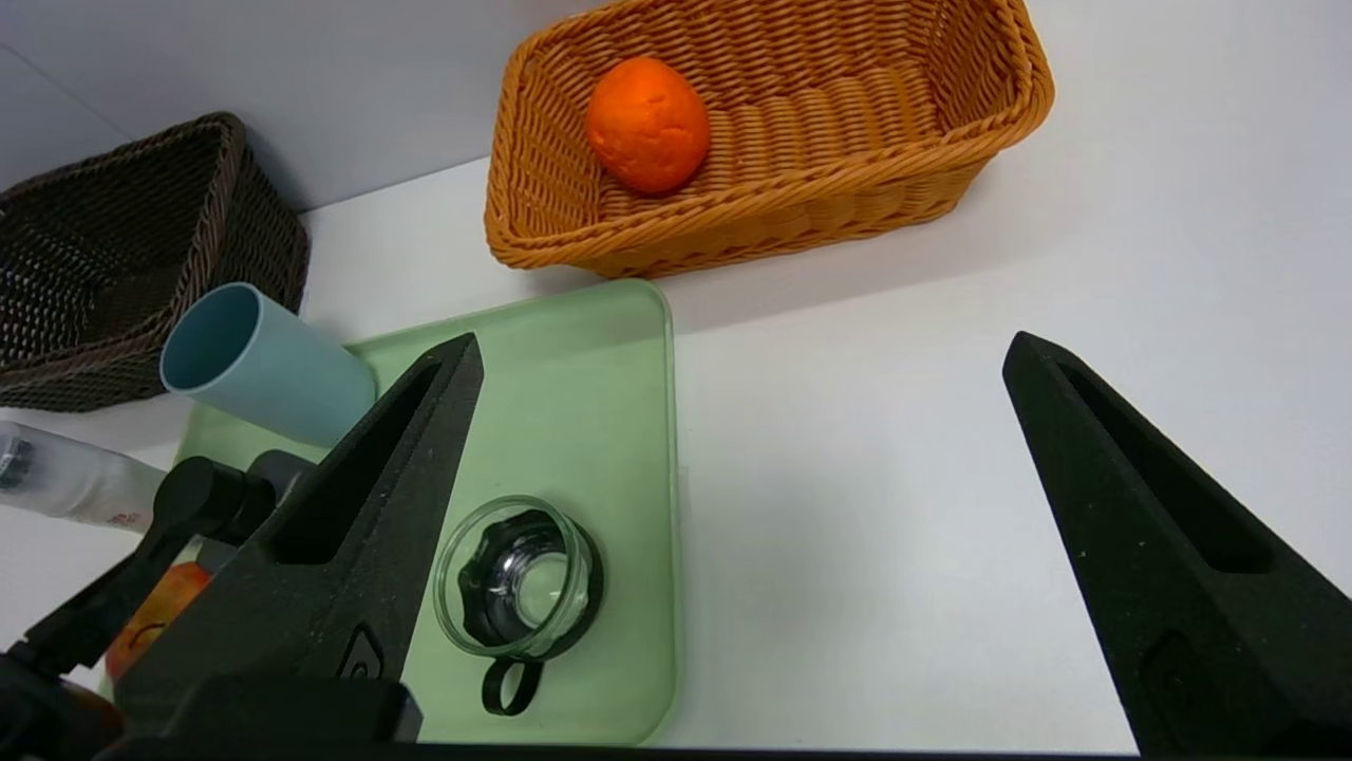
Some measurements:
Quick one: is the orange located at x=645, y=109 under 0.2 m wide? yes
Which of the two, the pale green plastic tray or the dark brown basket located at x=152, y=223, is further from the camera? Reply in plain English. Of the pale green plastic tray and the dark brown basket located at x=152, y=223, the one farther from the camera is the dark brown basket.
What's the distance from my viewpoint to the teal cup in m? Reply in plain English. The z-distance from the camera to the teal cup is 0.376 m.
